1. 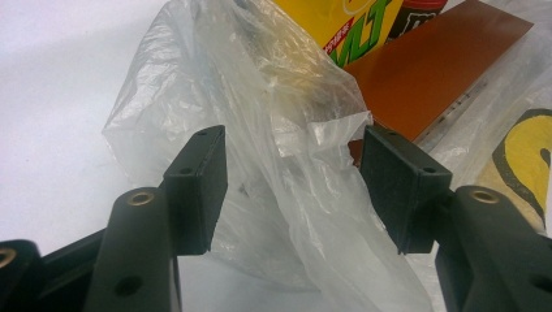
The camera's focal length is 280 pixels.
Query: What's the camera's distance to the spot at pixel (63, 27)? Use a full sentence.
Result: From the lens, the spot at pixel (63, 27) is about 0.226 metres away.
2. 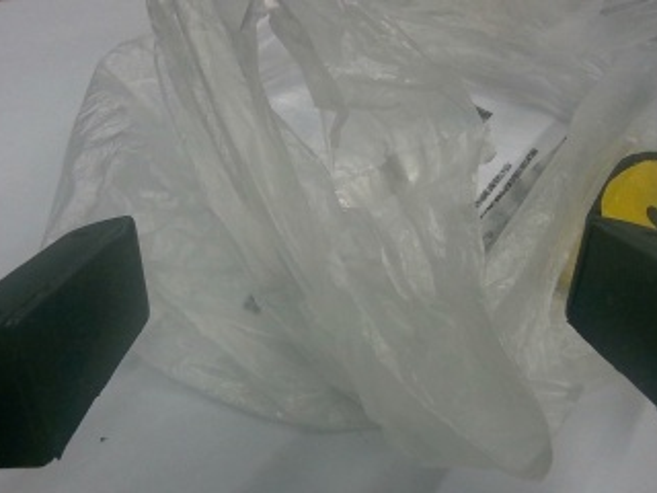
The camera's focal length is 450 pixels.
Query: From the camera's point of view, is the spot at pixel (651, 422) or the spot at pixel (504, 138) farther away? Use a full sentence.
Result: Looking at the spot at pixel (504, 138) and the spot at pixel (651, 422), the one further back is the spot at pixel (504, 138).
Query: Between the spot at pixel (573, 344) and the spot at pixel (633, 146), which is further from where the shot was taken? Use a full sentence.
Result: Between the spot at pixel (573, 344) and the spot at pixel (633, 146), the one that lies farther from the camera is the spot at pixel (633, 146).
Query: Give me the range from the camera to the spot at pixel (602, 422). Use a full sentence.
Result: Measured from the camera, the spot at pixel (602, 422) is 0.149 metres away.
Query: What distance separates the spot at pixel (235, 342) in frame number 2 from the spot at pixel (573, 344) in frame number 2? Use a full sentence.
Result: The real-world distance between the spot at pixel (235, 342) in frame number 2 and the spot at pixel (573, 344) in frame number 2 is approximately 0.110 metres.
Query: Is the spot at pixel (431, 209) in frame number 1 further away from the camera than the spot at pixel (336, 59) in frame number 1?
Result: No.
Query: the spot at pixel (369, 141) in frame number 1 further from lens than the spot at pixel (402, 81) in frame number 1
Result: No.
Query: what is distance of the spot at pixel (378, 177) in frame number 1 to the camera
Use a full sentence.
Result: Judging by eye, the spot at pixel (378, 177) in frame number 1 is 0.086 metres from the camera.
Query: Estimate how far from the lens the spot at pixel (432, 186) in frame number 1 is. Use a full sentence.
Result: The spot at pixel (432, 186) in frame number 1 sits 0.068 metres from the camera.
